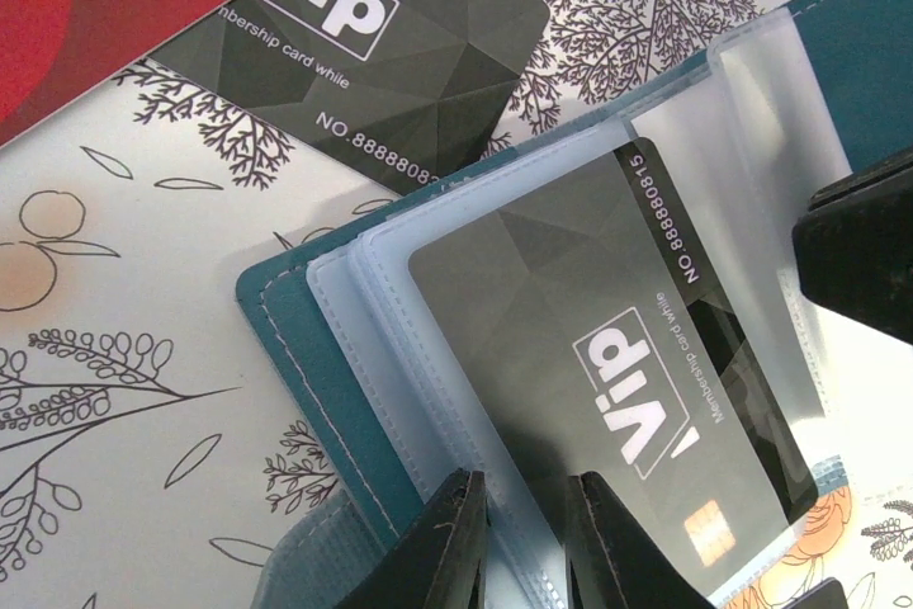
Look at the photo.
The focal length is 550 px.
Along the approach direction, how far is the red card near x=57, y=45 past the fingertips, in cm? 2.3 cm
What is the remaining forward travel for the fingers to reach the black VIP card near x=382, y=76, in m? 0.041 m
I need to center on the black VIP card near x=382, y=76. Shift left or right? left
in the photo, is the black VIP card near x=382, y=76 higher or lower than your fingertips higher
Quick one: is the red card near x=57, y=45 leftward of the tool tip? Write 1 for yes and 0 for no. 1
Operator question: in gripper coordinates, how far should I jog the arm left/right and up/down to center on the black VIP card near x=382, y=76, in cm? left 2.8 cm; up 6.6 cm
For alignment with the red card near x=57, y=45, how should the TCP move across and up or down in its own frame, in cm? left 7.6 cm; up 7.2 cm
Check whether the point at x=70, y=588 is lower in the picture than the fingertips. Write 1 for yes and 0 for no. 1
